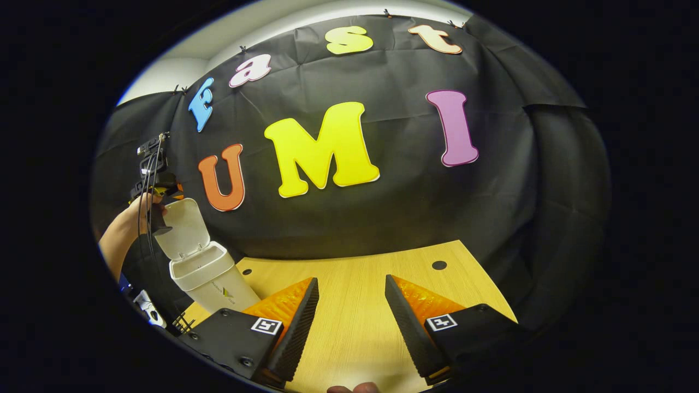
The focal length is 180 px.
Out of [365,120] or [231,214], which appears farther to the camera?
[231,214]

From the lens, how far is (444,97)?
1.414 ft

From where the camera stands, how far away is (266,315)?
0.077 metres

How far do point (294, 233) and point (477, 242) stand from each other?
0.796 meters

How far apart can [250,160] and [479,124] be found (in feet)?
2.847

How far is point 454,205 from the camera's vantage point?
1.872 feet

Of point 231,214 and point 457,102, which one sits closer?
point 457,102

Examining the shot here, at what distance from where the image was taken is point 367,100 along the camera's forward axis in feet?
1.575

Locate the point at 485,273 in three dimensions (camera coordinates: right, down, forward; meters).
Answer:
(0.471, 0.281, 0.420)

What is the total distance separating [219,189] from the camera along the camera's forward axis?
622 millimetres

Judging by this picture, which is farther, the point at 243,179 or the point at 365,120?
the point at 243,179

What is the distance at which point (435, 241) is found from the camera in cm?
65.3

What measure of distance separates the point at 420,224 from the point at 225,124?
3.020ft

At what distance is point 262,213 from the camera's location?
638 mm

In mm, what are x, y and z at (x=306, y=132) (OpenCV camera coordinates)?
(-146, -263, 534)

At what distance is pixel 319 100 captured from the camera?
0.496 m

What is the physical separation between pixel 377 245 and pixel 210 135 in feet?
3.021

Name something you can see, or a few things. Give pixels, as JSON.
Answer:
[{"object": "bin", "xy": [203, 271]}]
